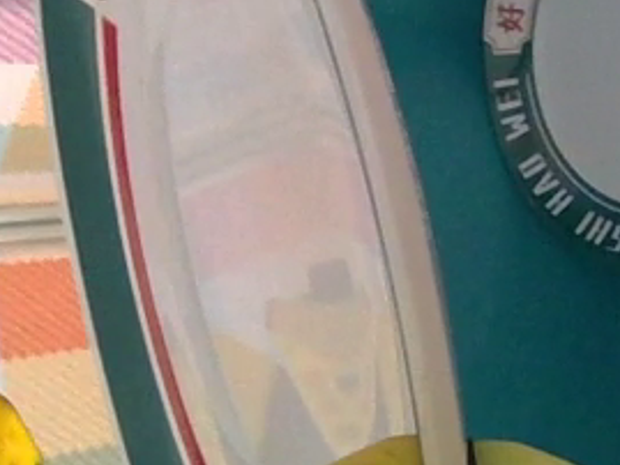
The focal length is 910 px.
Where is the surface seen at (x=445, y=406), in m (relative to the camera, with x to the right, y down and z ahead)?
(0.012, 0.015, 0.078)

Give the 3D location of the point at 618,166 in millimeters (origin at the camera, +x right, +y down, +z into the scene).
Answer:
(121, -25, 342)

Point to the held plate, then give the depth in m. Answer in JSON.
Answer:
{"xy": [243, 171], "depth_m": 0.161}

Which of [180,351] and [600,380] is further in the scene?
[600,380]

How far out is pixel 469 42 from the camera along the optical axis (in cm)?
40.0

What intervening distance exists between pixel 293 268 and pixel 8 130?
1.983ft

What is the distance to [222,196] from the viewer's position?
0.171 meters

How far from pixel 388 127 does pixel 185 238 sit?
4.60 inches

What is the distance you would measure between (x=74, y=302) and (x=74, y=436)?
119mm

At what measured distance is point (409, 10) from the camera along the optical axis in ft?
1.283

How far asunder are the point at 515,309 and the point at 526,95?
9.5 cm

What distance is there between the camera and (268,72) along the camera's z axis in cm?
14.3

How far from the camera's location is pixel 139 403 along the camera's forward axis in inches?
8.64

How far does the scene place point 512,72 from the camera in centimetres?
38.3

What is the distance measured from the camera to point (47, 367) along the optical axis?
2.740 ft

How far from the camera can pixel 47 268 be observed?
2.846 feet

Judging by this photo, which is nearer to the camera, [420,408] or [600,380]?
[420,408]

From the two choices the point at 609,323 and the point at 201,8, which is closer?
the point at 201,8
